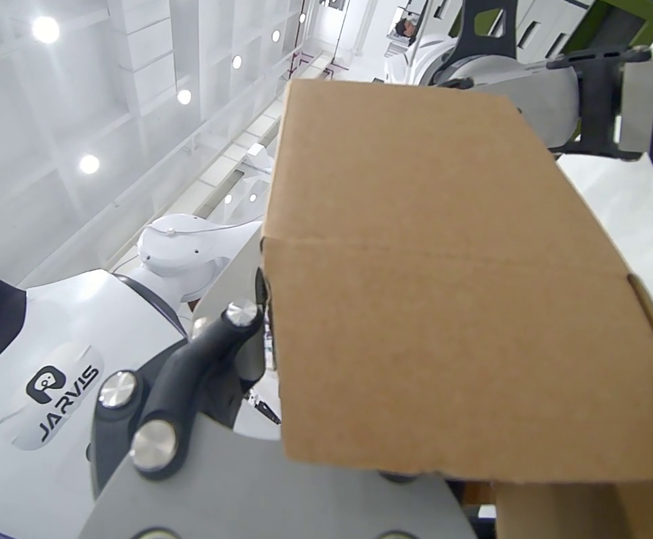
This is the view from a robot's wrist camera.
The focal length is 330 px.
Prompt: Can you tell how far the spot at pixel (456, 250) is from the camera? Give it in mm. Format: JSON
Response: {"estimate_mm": 68}

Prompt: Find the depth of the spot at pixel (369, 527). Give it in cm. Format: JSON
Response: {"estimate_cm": 5.1}

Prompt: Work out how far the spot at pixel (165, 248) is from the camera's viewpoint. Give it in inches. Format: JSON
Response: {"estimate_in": 17.8}

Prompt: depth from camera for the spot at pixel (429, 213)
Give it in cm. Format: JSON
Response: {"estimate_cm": 7.3}

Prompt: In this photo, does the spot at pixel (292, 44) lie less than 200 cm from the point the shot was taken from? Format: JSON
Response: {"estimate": false}

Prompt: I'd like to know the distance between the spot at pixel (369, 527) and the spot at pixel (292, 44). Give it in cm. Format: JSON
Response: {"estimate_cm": 749.6}

